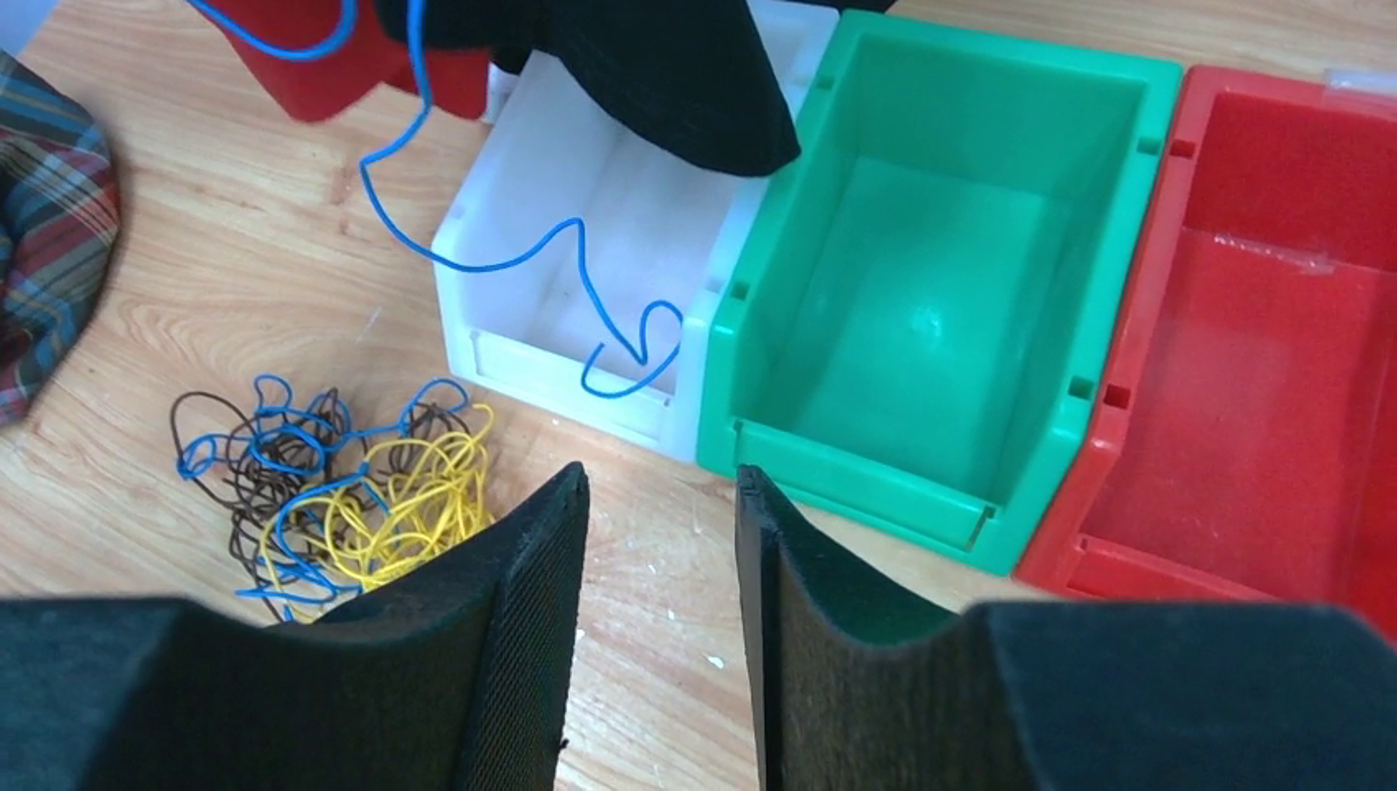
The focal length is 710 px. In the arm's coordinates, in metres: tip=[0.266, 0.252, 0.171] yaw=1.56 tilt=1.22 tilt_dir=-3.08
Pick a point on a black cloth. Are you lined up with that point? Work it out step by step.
Black cloth: pixel (666, 61)
Going straight down, the gripper lands at: (754, 564)
Error right in the image ≈ 0.001 m
Error up in the image ≈ 0.107 m
Image right, in the arm's axes = (cos(yaw), sin(yaw)) = (cos(1.56), sin(1.56)) = (0.011, 1.000)
Image up, in the arm's axes = (-sin(yaw), cos(yaw)) = (-1.000, 0.011)
Move = error right * image right + error up * image up = 0.001 * (0.011, 1.000) + 0.107 * (-1.000, 0.011) = (-0.107, 0.002) m
Goal = tip + move = (0.266, 0.252) + (-0.107, 0.002) = (0.159, 0.254) m
Distance to move = sqrt((-0.107)^2 + 0.002^2) = 0.107 m
Lined up (within 0.02 m)? 0.107 >= 0.02, so no
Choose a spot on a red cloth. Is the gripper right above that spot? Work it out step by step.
Red cloth: pixel (317, 86)
Going straight down, the gripper lands at: (754, 564)
Error right in the image ≈ -0.119 m
Error up in the image ≈ 0.137 m
Image right, in the arm's axes = (cos(yaw), sin(yaw)) = (cos(1.56), sin(1.56)) = (0.011, 1.000)
Image up, in the arm's axes = (-sin(yaw), cos(yaw)) = (-1.000, 0.011)
Move = error right * image right + error up * image up = -0.119 * (0.011, 1.000) + 0.137 * (-1.000, 0.011) = (-0.138, -0.117) m
Goal = tip + move = (0.266, 0.252) + (-0.138, -0.117) = (0.128, 0.135) m
Distance to move = sqrt((-0.138)^2 + (-0.117)^2) = 0.181 m
Lined up (within 0.02 m)? 0.181 >= 0.02, so no
